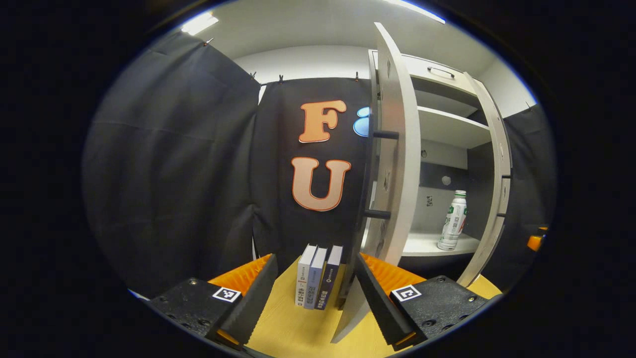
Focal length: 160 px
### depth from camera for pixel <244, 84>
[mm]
786

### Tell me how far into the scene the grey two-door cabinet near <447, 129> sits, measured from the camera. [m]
0.40

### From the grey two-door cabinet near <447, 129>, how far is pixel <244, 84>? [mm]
1148

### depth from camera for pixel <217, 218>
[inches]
26

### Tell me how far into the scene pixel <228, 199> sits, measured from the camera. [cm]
73

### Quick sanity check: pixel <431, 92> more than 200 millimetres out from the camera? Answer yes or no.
Yes

